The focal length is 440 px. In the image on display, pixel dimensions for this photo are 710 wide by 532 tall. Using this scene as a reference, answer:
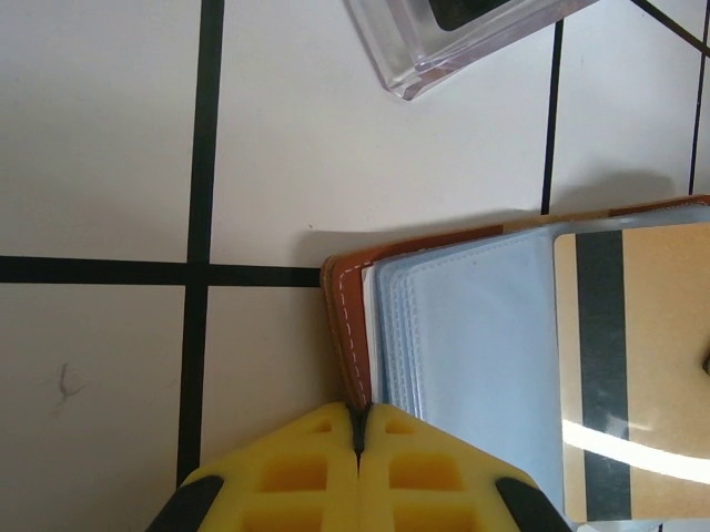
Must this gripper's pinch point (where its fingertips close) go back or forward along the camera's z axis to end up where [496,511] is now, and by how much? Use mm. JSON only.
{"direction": "back", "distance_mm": 38}

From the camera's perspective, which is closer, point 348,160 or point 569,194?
point 348,160

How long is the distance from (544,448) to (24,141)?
134mm

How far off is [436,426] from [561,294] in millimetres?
52

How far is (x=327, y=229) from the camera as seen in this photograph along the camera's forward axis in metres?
0.092

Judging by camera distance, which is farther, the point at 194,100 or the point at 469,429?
the point at 469,429

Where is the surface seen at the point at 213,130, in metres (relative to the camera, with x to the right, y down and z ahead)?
(-0.025, -0.025, 0.078)

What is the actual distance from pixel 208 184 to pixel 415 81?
0.055 meters

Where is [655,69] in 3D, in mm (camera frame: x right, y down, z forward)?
(112, -74, 161)

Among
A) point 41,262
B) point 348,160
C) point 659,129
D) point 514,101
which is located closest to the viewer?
point 41,262

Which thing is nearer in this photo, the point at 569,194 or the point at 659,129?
the point at 569,194

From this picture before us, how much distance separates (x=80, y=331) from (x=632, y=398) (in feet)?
0.448

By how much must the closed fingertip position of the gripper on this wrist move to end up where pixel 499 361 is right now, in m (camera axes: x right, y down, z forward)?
(0.035, -0.011, 0.016)

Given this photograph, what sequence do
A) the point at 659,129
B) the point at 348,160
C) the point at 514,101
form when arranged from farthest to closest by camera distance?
the point at 659,129, the point at 514,101, the point at 348,160

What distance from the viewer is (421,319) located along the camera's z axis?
9.5 cm

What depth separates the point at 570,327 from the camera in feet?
0.394

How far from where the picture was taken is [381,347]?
0.091 metres

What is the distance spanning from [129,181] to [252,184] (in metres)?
0.021

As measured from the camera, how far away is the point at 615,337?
0.121 m

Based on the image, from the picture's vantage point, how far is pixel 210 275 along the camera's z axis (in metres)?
0.080

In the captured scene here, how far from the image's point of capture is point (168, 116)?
74 mm

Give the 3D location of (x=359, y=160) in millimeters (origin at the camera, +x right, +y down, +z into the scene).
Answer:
(2, -24, 95)

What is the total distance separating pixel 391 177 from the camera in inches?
3.93

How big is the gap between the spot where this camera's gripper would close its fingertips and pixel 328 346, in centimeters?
1.9

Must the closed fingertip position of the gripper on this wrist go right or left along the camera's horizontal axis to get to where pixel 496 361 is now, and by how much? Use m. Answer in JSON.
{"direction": "right", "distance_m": 0.034}

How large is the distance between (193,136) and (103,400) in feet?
0.154

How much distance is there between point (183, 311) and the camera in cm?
7.8
